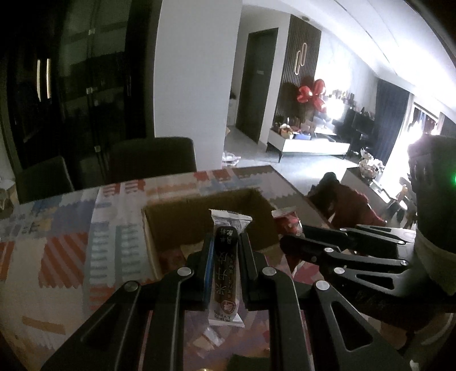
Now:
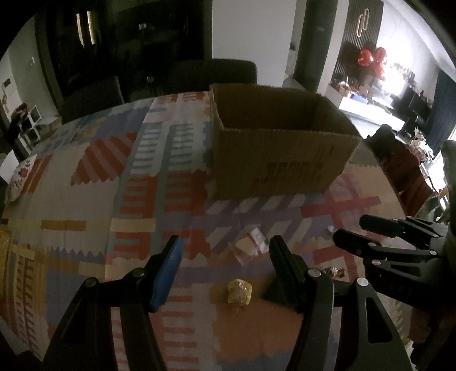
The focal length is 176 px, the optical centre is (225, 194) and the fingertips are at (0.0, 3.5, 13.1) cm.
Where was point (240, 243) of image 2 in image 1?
[197, 342]
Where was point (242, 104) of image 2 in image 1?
[175, 219]
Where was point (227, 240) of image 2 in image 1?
[186, 341]
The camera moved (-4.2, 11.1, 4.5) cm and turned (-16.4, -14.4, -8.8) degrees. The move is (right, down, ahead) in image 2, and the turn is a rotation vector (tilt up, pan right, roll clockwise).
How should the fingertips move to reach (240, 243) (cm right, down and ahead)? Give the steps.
In image 1: (197, 342)
Lens distortion: too large to triangulate
Estimated depth: about 26.4 cm
Right of the camera: about 2.2 cm
Down from the camera: about 7.7 cm
From the fingertips = (right, down, depth) - fingertips = (2.2, 7.7, 26.4) - (0.0, 3.5, 13.1) = (2.2, 4.2, 13.3) cm
Is that point where the fingertips would close? no
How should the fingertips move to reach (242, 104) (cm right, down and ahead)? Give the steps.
In image 1: (175, 219)
Lens distortion: too large to triangulate
Estimated depth: about 30.0 cm
Right of the camera: about 3.1 cm
Down from the camera: about -16.9 cm
From the fingertips = (right, down, depth) - fingertips = (3.1, -16.9, 30.0) - (0.0, 3.5, 13.1) = (3.1, -20.4, 16.9) cm
Is that point where the fingertips would close? no
